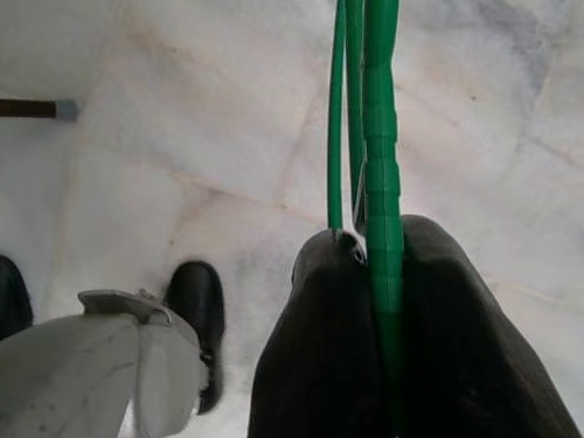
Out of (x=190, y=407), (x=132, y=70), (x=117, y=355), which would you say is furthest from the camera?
(x=132, y=70)

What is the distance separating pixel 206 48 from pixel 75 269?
0.33 m

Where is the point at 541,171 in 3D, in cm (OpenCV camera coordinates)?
(33.6, -6.4, 63.4)

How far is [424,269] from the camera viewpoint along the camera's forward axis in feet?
0.22

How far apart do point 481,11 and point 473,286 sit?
0.65m

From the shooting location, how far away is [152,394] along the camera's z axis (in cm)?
27.4

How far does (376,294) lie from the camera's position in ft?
0.22

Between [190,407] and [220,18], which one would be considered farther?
[220,18]

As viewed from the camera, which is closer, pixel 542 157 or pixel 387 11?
pixel 387 11

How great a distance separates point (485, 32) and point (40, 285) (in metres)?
0.66

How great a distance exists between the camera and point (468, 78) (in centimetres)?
61.6

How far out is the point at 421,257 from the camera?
69 mm

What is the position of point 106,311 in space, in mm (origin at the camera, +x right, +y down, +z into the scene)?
(-107, 54, 274)

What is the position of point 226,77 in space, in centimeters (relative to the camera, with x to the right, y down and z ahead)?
(-8.3, -17.8, 59.8)

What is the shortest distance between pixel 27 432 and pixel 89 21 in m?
0.56

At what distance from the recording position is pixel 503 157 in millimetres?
628

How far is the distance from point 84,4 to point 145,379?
1.665 ft

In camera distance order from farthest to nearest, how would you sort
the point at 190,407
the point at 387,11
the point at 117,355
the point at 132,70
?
the point at 132,70
the point at 190,407
the point at 117,355
the point at 387,11

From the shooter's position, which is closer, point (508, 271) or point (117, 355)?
point (117, 355)

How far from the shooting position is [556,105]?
62.7 centimetres

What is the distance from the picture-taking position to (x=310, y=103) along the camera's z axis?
23.84 inches

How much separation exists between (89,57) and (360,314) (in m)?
0.62

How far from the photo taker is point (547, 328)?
25.70 inches
